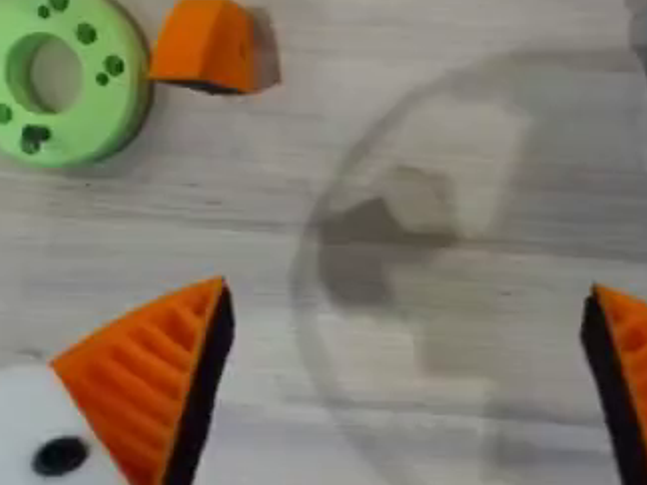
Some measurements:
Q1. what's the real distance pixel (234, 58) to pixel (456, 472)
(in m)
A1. 0.238

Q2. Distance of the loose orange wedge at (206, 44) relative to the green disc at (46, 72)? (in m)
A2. 0.131

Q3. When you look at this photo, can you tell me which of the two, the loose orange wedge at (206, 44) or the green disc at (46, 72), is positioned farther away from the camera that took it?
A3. green disc

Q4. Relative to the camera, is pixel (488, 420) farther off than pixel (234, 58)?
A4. Yes

